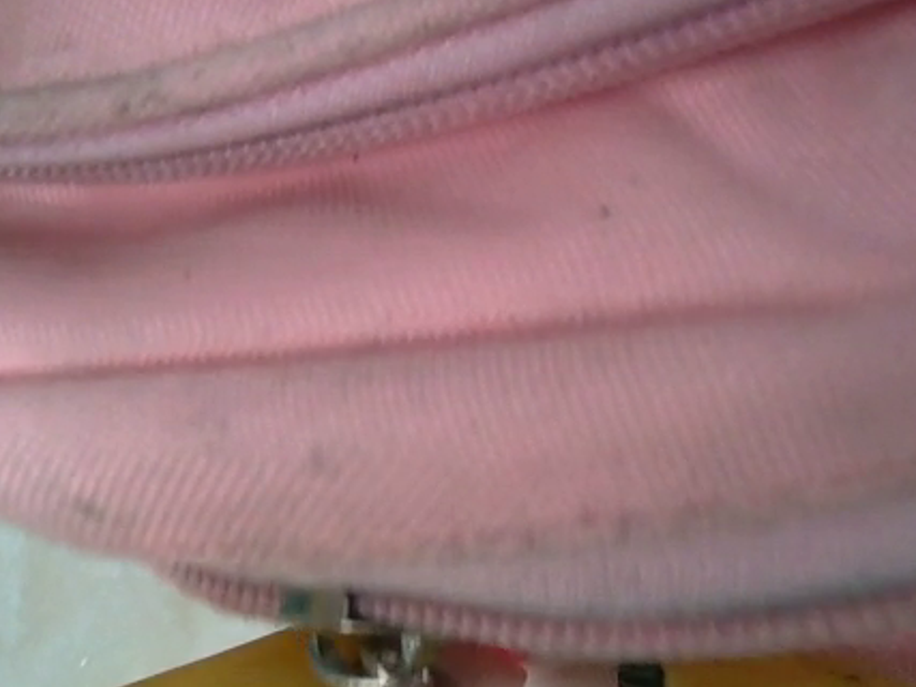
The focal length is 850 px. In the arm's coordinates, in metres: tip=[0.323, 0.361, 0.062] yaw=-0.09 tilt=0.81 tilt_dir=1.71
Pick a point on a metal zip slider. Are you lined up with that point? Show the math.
Metal zip slider: at (352, 658)
Where the gripper would land, going straight down: (512, 650)
Gap right in the picture ≈ -0.010 m
Gap up in the picture ≈ 0.000 m
Picture right, in the arm's axes = (cos(yaw), sin(yaw)) = (cos(-0.09), sin(-0.09)) = (0.996, -0.090)
Picture up, in the arm's axes = (-sin(yaw), cos(yaw)) = (0.090, 0.996)
Move = gap right × picture right + gap up × picture up = -0.010 × (0.996, -0.090) + 0.000 × (0.090, 0.996) = (-0.010, 0.001) m
New position = tip + move = (0.323, 0.361) + (-0.010, 0.001) = (0.313, 0.362) m
Distance to move = √((-0.010)² + 0.001²) = 0.010 m
Lined up (within 0.02 m)? 0.010 < 0.02, so yes
